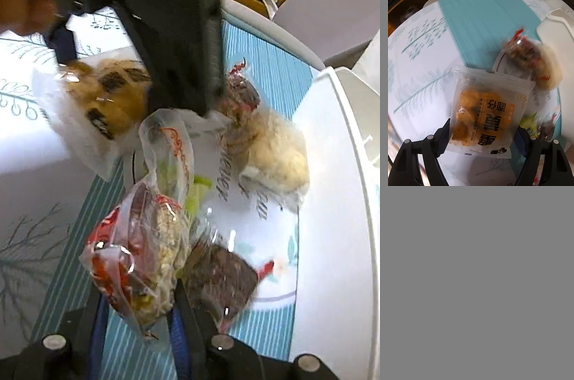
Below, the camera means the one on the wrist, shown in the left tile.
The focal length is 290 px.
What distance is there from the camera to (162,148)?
12.7 centimetres

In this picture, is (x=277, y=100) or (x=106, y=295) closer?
(x=106, y=295)

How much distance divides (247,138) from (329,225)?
0.304ft

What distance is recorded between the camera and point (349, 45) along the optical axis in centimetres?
48.2

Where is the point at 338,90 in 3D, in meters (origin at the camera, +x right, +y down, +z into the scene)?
(0.131, -0.086, 0.218)

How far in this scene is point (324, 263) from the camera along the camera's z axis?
0.596 feet

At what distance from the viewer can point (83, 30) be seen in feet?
0.912

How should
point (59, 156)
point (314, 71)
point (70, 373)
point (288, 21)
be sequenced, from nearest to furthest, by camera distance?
point (70, 373)
point (59, 156)
point (314, 71)
point (288, 21)

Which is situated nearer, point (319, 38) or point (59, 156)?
point (59, 156)

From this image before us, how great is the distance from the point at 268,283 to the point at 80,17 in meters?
0.347

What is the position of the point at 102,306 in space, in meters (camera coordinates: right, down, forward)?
(-0.029, 0.040, 0.090)

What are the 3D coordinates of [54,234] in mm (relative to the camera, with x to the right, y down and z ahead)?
(-82, 27, 162)

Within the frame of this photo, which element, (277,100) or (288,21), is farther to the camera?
(288,21)

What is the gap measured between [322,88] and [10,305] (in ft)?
0.993

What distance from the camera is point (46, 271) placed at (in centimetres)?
14.9

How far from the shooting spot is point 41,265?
0.150 metres

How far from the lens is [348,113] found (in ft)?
0.656

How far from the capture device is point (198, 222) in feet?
0.669

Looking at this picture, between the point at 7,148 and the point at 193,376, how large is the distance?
0.191m

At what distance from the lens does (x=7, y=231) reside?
0.151 m

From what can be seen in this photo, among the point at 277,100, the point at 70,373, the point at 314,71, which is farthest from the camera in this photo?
the point at 314,71

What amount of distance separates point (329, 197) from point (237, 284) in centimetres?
9.7
